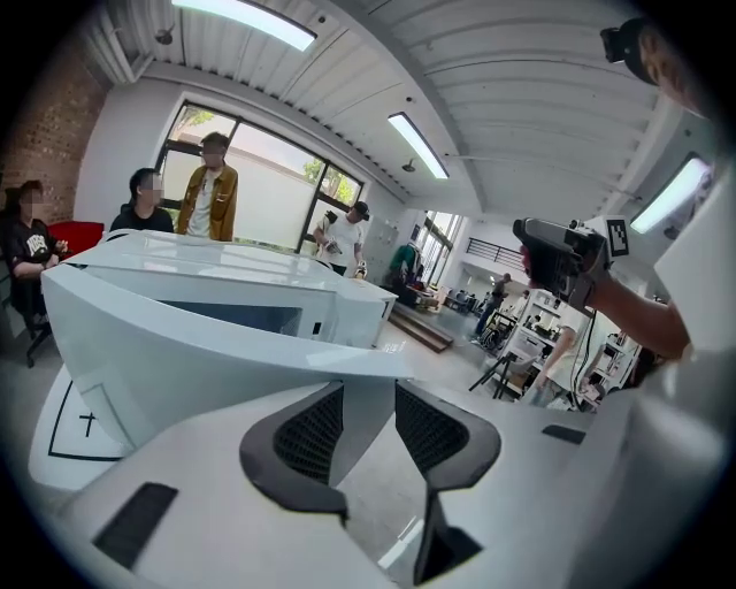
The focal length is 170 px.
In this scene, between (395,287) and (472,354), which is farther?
(395,287)

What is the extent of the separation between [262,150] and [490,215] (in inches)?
168.26

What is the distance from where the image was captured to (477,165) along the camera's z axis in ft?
6.269

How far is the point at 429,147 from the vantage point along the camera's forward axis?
1.606 m

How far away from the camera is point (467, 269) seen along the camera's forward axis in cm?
635.5

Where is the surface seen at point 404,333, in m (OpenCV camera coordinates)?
(0.684, 0.705, 3.276)

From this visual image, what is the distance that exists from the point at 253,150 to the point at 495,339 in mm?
5471

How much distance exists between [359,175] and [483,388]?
4.420 meters

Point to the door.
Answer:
[207,344]

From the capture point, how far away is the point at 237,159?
187.8cm

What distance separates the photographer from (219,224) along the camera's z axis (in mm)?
1100

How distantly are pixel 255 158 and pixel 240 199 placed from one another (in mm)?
725

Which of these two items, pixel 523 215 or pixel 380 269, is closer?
pixel 523 215

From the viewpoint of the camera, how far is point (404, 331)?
3335mm

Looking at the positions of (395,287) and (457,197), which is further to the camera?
(395,287)

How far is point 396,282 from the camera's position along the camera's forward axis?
14.944 ft

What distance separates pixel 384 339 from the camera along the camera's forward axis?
2783 millimetres

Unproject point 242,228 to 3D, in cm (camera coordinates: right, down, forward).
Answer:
(-212.5, -114.9, 242.8)
